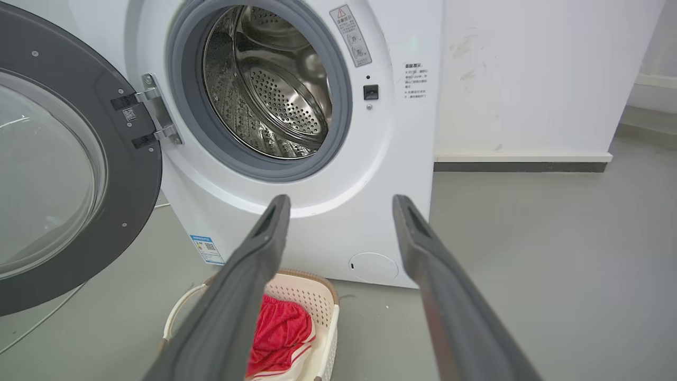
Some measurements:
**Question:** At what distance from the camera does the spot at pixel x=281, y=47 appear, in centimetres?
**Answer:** The spot at pixel x=281, y=47 sits about 74.9 centimetres away.

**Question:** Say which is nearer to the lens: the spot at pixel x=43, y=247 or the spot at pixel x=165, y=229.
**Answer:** The spot at pixel x=43, y=247 is closer.

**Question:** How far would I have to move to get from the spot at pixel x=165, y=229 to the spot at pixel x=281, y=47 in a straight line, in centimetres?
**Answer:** I get 80.0 centimetres.

